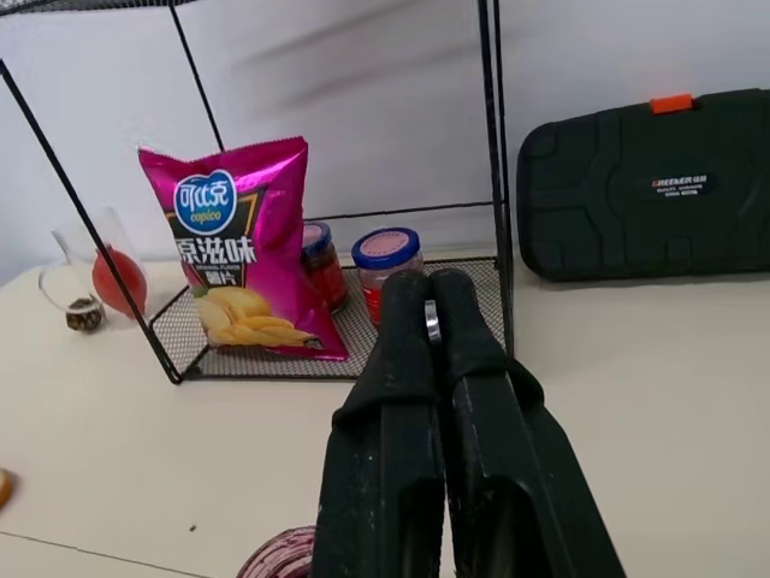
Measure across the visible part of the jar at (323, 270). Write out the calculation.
True size ≈ 9.3 cm
Edges: (309, 223), (335, 311)
Size in the image = √((335 - 309)² + (311 - 223)²) = 92 px
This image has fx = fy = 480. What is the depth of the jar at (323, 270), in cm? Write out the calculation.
Depth = focal length · true size / size in the image = 480 · 9.3 / 92 = 48.5 cm
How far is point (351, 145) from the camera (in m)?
0.541
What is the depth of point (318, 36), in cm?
49.5
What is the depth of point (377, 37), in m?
0.478
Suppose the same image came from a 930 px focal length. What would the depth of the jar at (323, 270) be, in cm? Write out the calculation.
Depth = focal length · true size / size in the image = 930 · 9.3 / 92 = 94.0 cm
